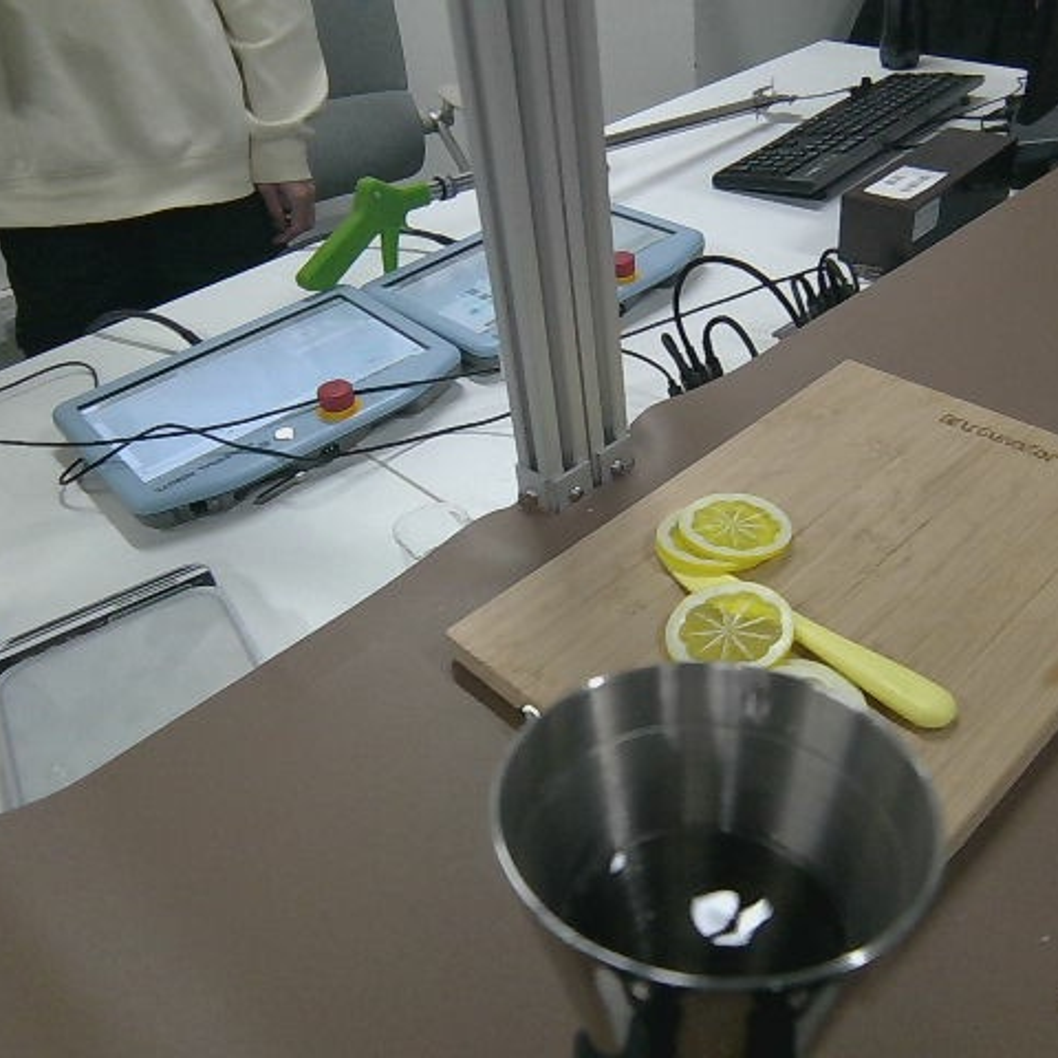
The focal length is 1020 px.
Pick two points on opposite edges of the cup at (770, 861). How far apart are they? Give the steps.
True size ≈ 8.7 cm
Edge pixels: (499, 861), (942, 861)
Apparent size = 942 - 499 = 443 px
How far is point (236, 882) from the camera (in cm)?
41.5
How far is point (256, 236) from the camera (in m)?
1.39
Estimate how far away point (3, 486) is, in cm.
84.9
